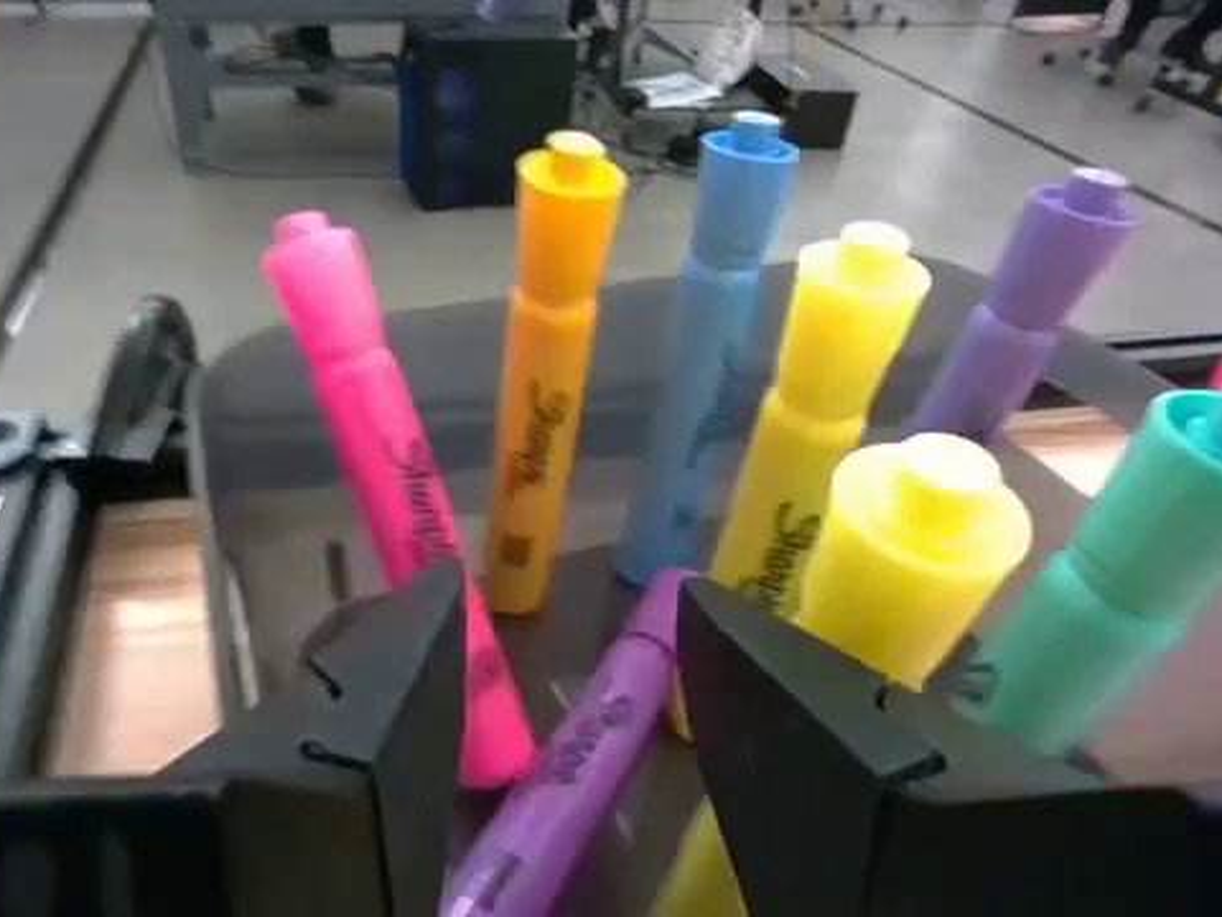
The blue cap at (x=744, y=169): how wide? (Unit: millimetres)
17 millimetres
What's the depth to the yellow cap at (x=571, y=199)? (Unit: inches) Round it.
6 inches
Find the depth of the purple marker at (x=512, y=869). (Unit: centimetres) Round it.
14 centimetres
